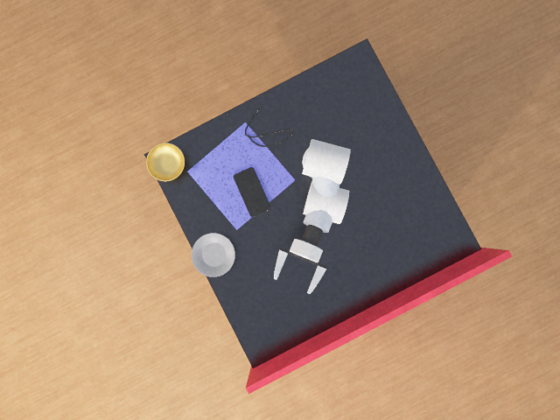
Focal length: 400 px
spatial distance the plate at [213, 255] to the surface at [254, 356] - 0.36 metres.
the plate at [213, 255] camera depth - 1.33 metres.
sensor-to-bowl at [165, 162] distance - 1.34 metres.
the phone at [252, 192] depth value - 1.33 metres.
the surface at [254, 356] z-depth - 1.31 metres.
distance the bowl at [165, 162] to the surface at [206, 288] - 0.82 metres.
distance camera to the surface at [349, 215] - 1.33 metres.
